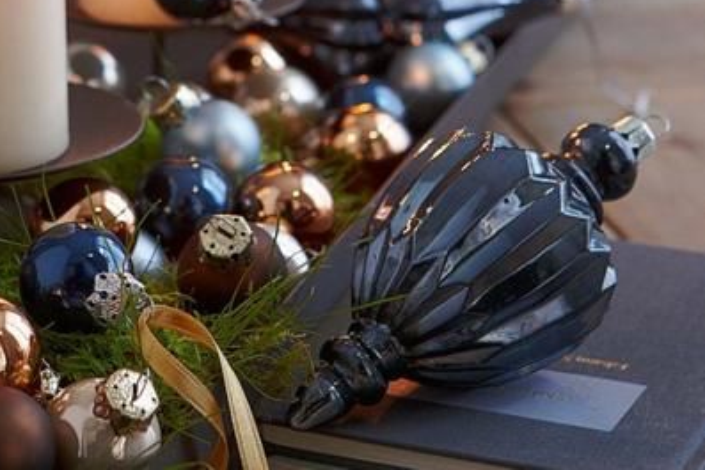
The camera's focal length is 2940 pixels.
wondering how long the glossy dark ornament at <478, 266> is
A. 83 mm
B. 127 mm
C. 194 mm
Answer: B
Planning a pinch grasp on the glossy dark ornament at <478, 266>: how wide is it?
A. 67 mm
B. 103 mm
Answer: A
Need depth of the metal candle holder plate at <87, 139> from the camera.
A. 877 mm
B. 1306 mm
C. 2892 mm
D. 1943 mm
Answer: A
